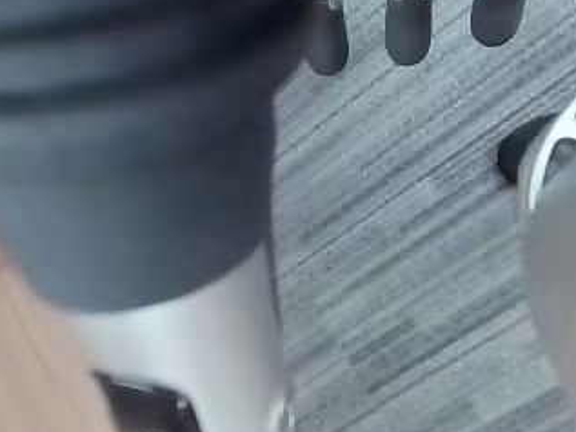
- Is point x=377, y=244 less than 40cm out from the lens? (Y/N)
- N
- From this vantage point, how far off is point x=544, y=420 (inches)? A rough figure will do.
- about 22in
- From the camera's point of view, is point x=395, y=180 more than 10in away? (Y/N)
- Y
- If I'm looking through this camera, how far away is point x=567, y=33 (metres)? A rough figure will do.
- about 0.52m
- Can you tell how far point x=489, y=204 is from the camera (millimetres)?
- about 560mm
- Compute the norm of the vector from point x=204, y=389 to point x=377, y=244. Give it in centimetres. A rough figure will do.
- about 55cm
